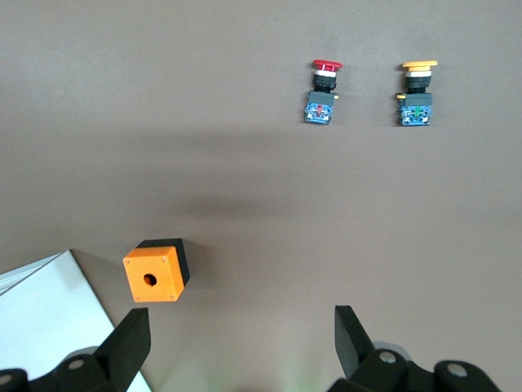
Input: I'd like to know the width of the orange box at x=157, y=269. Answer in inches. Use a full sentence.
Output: The span of the orange box at x=157, y=269 from edge to edge is 3.6 in.
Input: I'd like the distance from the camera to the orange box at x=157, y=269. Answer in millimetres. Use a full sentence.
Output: In this image, the depth of the orange box at x=157, y=269 is roughly 470 mm.
